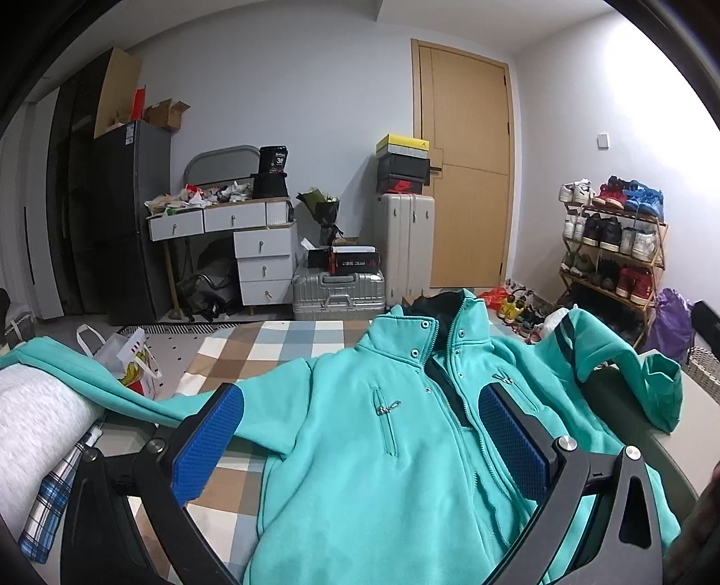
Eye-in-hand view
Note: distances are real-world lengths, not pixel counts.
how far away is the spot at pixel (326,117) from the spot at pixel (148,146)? 1.19 meters
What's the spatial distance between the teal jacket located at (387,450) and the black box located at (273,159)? 1.46 meters
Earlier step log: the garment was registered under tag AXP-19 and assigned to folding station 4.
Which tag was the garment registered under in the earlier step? The garment was registered under tag AXP-19.
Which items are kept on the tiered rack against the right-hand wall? Pairs of shoes
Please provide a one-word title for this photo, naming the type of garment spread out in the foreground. Jacket
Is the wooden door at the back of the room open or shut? The wooden door is shut.
